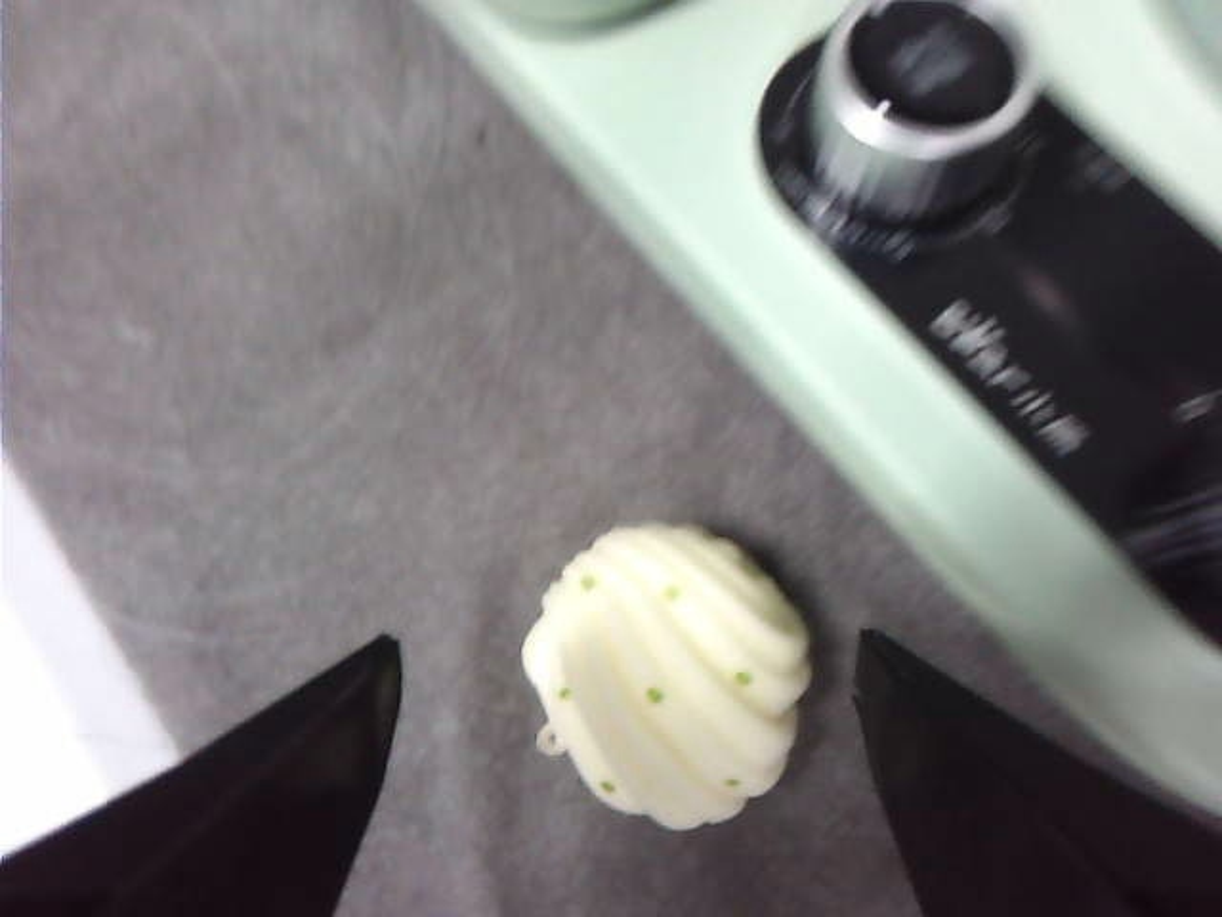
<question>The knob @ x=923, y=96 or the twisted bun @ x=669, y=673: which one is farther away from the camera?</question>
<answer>the twisted bun</answer>
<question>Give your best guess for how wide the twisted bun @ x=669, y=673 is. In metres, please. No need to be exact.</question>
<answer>0.05 metres</answer>
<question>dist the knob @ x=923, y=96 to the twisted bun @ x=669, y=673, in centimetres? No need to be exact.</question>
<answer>10 centimetres</answer>
